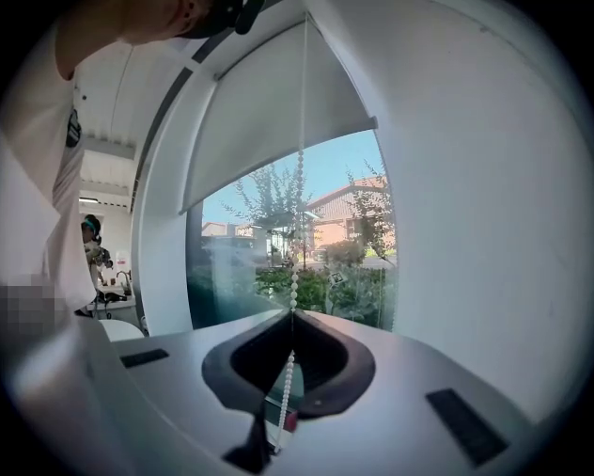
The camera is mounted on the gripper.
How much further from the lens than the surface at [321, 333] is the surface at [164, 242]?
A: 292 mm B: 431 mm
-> B: 431 mm
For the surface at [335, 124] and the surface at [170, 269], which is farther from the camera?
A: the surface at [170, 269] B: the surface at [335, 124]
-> A: the surface at [170, 269]
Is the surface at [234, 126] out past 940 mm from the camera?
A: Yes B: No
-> B: No
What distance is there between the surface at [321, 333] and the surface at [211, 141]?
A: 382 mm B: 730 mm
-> B: 730 mm
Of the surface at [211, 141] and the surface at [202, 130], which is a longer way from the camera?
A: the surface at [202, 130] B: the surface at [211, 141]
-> A: the surface at [202, 130]
